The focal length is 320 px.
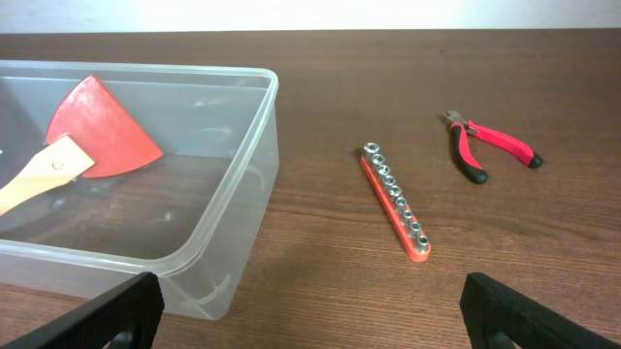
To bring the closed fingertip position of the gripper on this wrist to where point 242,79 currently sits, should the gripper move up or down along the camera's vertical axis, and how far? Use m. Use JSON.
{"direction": "up", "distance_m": 0.115}

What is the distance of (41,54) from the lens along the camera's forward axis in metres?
0.57

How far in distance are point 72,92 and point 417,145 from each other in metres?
0.34

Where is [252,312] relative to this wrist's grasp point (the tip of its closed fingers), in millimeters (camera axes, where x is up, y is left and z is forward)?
(-65, 39, 130)

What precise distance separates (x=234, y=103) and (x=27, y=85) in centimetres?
22.3

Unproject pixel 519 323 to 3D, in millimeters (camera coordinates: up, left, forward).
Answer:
(-33, -47, 69)

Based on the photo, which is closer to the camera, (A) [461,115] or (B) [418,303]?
(B) [418,303]

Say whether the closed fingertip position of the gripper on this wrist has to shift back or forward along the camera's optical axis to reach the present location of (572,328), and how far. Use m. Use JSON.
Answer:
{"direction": "back", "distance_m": 0.034}

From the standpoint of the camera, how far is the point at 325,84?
0.44 metres

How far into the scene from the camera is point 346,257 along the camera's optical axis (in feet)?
0.82

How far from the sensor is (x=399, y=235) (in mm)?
255

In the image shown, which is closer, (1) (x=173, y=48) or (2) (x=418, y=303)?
(2) (x=418, y=303)

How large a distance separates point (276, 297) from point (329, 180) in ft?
0.40

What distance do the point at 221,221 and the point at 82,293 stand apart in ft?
0.44

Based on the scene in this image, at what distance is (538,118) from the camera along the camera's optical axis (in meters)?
0.36

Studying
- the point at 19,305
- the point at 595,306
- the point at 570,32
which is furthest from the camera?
the point at 570,32

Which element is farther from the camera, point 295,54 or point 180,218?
point 295,54

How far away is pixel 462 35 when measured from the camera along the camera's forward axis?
0.52m

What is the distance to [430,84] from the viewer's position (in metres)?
0.42

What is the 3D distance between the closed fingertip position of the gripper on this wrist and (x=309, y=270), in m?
0.15

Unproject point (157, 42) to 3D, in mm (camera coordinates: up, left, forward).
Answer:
(244, 278, 580)

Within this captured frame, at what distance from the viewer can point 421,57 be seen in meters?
0.47

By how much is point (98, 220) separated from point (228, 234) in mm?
174

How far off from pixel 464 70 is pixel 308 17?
0.931ft

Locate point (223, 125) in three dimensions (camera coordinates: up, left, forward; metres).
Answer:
(0.047, 0.083, 0.311)

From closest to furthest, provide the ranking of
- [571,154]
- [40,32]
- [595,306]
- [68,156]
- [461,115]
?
[595,306] < [68,156] < [571,154] < [461,115] < [40,32]

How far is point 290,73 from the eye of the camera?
466mm
